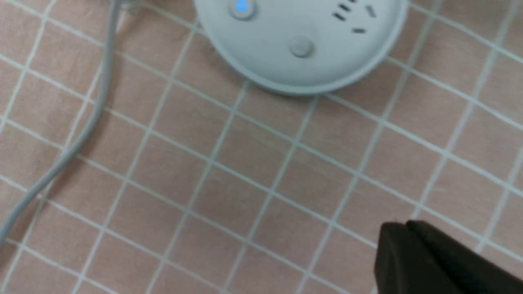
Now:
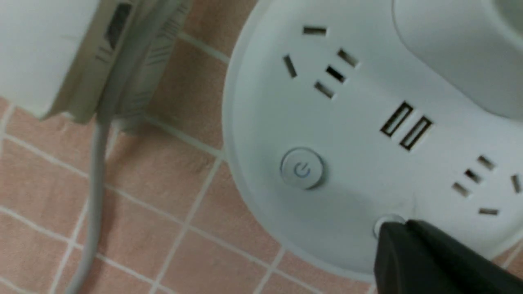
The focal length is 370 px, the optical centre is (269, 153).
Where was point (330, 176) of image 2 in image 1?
[259, 9]
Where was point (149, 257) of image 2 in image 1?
[144, 107]
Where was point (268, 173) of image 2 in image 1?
[223, 11]
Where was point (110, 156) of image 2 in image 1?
[119, 30]
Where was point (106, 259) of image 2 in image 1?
[112, 111]
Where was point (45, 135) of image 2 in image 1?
[75, 17]
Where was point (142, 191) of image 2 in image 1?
[140, 55]
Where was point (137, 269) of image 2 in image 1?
[135, 117]
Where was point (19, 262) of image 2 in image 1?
[46, 117]
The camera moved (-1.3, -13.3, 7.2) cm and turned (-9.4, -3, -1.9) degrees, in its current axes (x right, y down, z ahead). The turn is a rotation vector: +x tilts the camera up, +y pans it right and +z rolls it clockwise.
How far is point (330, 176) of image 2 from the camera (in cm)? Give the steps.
Same point in image 1: (259, 9)
Lens distortion: small
Corrected for the turn = (259, 9) rotated by (9.4, 3, 1.9) degrees = (285, -66)
Shift in y = -66 − 176 = -242 px
Pixels from centre = -66 − 153 = -219 px
Depth = (focal length × move down − pixels from centre × move ahead) ÷ shift = (370 × (-13.3) − (-219) × 7.2) ÷ (-242) = (-4921 − (-1576.8)) ÷ (-242) = -3344.2 ÷ (-242) = 13.8 cm
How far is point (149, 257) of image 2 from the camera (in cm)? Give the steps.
Same point in image 1: (144, 107)
Lens distortion: small
Corrected for the turn = (144, 107) rotated by (9.4, 3, 1.9) degrees = (164, 41)
Shift in y = 41 − 257 = -216 px
Pixels from centre = 41 − 153 = -112 px
Depth = (focal length × move down − pixels from centre × move ahead) ÷ shift = (370 × (-13.3) − (-112) × 7.2) ÷ (-216) = (-4921 − (-806.4)) ÷ (-216) = -4114.6 ÷ (-216) = 19.0 cm
